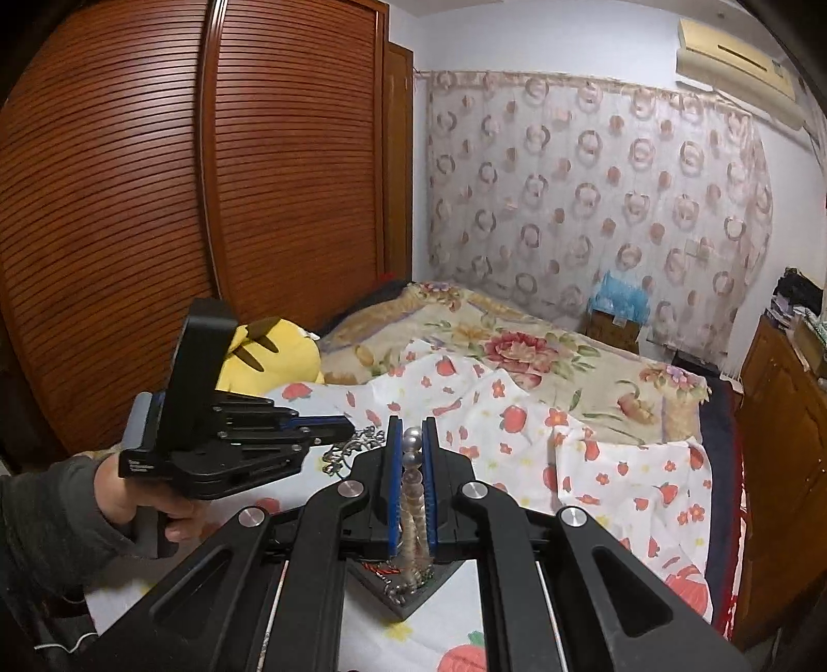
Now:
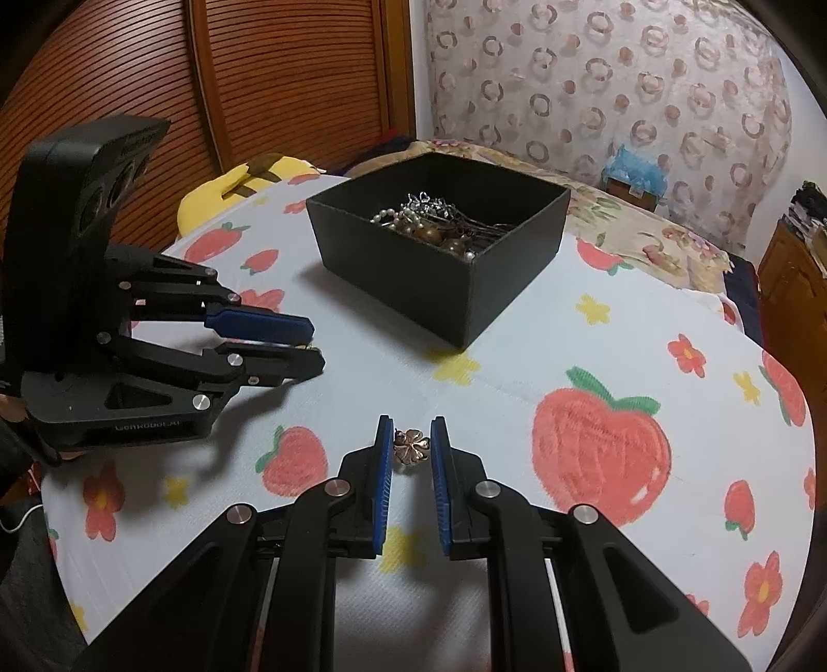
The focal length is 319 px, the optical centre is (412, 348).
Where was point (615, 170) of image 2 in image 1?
[600, 300]
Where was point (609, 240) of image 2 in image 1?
[585, 396]
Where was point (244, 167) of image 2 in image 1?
[244, 330]
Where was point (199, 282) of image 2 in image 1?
moved
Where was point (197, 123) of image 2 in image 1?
[202, 260]
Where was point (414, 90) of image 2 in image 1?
[412, 216]
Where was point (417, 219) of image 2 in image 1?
hidden
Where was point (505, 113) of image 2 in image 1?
[496, 244]
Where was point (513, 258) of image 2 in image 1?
[439, 582]
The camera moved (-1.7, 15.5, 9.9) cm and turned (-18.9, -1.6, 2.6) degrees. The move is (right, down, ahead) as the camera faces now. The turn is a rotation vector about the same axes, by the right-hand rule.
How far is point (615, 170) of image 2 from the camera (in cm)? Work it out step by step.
Match in image 1: (600, 300)
Lens distortion: too large to triangulate
Depth by eye ≈ 131.0 cm
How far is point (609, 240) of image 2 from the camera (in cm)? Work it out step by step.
Match in image 1: (585, 396)
Lens distortion: too large to triangulate
Depth by eye ≈ 77.3 cm
